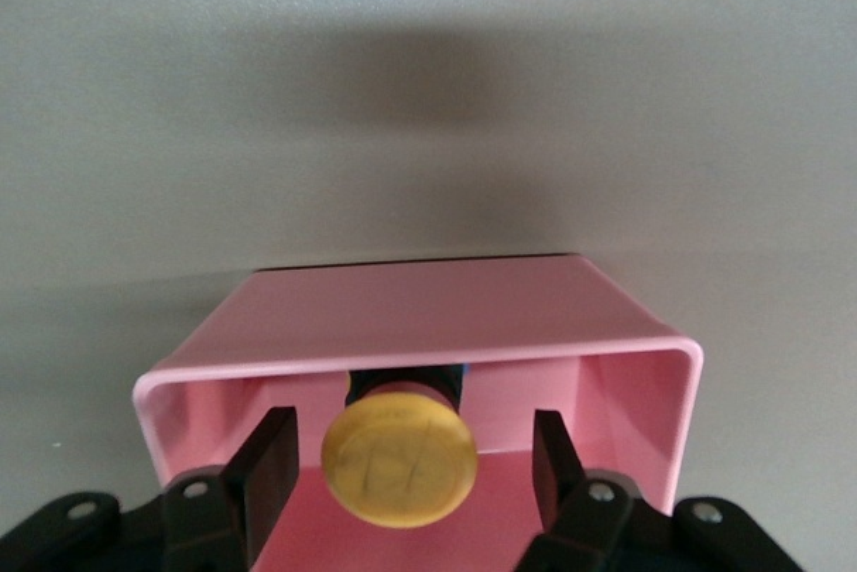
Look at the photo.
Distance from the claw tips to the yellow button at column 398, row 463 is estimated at 3.4 centimeters.
